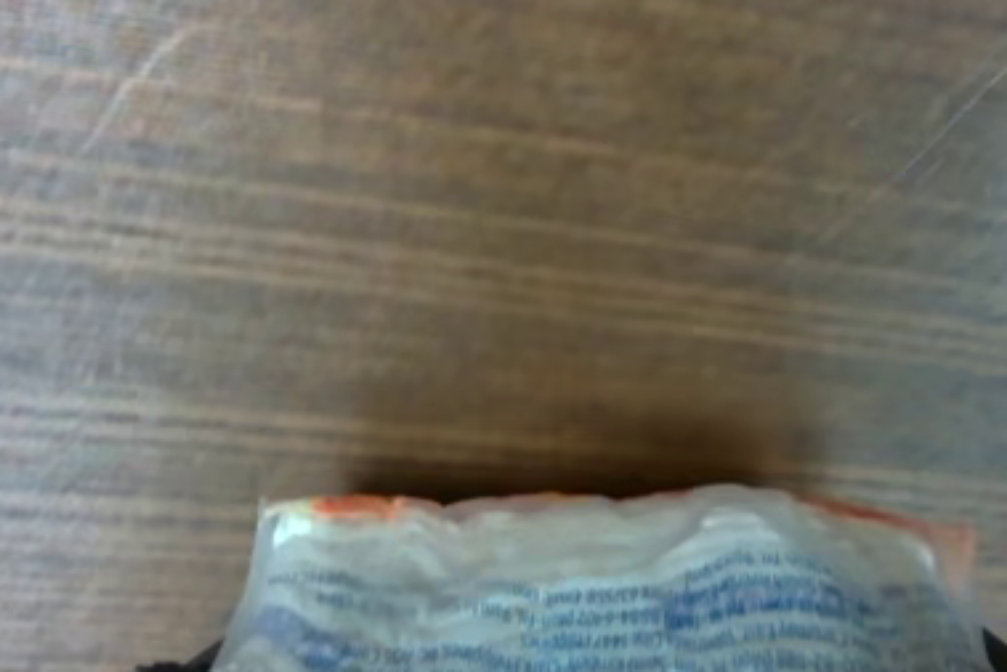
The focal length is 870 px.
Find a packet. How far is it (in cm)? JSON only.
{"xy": [676, 660], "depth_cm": 7.3}
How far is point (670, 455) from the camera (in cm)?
10.4
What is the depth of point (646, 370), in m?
0.100
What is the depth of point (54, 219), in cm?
8.7
